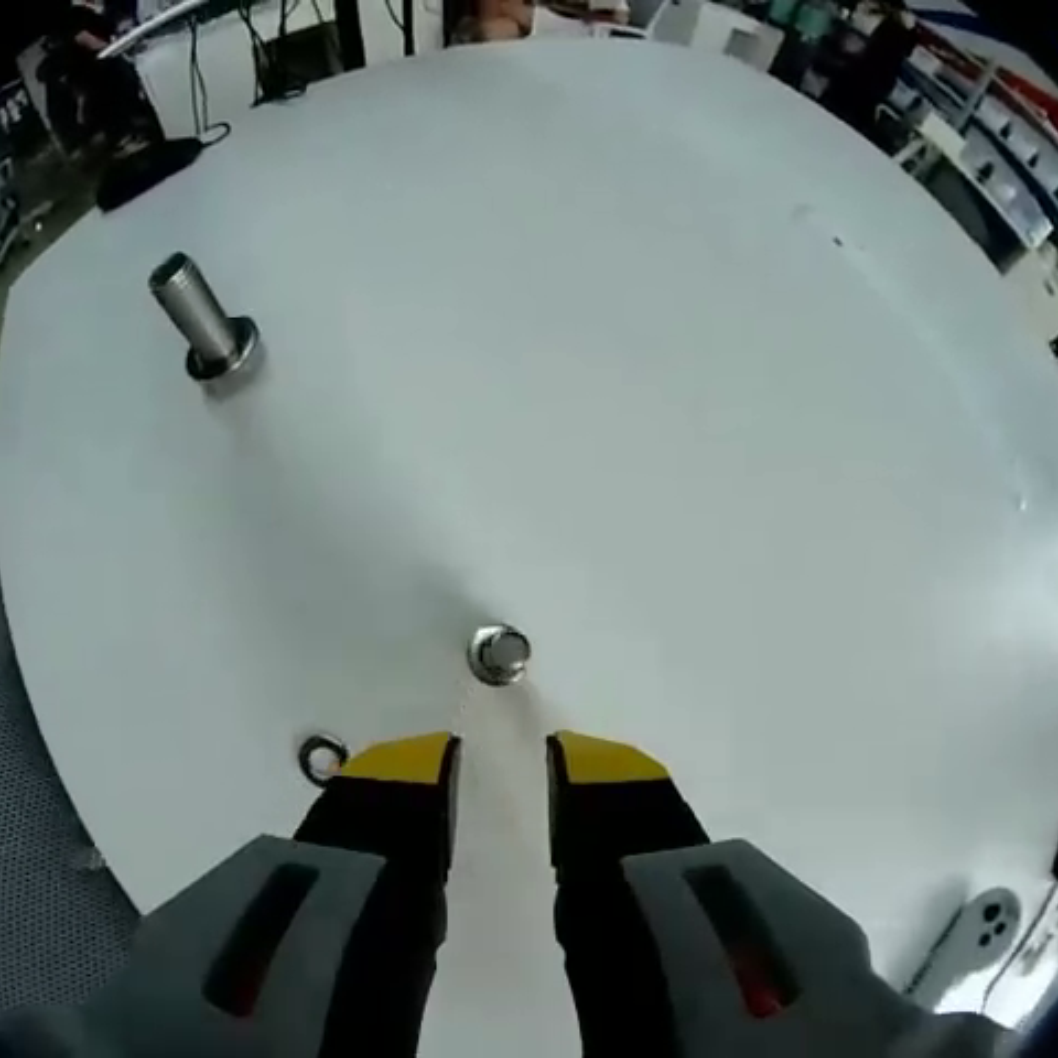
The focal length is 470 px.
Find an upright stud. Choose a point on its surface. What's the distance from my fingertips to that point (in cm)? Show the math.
Where the fingertips would meet: pixel (518, 722), depth: about 12.8 cm
Upright stud: pixel (501, 655), depth: about 14.5 cm
Forward = object depth - fingertip depth = 14.5 - 12.8 = 1.7 cm
Right of the fingertips: about -0.4 cm
Down from the fingertips: about -1.6 cm
Total distance = sqrt(forward^2 + right^2 + down^2) = sqrt(1.7^2 + (-0.4)^2 + (-1.6)^2) = 2.4 cm
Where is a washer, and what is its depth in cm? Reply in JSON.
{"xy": [322, 757], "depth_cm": 13.7}
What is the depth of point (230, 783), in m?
0.13
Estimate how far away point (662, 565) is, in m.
0.16
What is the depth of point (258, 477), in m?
0.16
